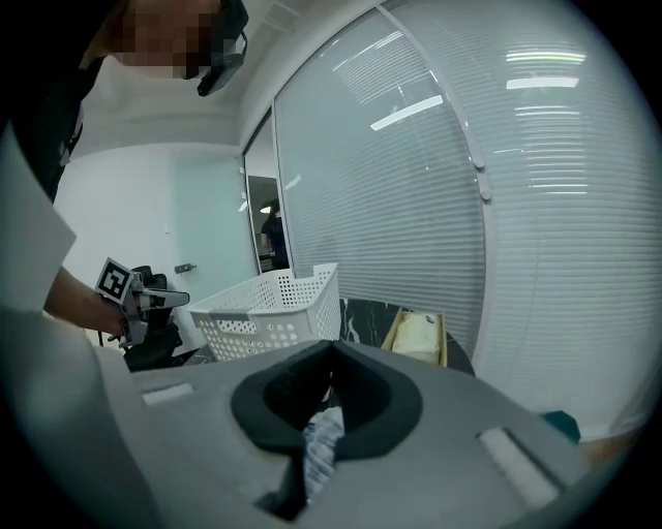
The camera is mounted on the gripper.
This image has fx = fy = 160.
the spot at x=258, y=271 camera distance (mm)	1890
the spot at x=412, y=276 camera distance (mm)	584
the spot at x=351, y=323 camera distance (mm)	538
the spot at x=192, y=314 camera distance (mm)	221
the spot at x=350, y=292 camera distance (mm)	830
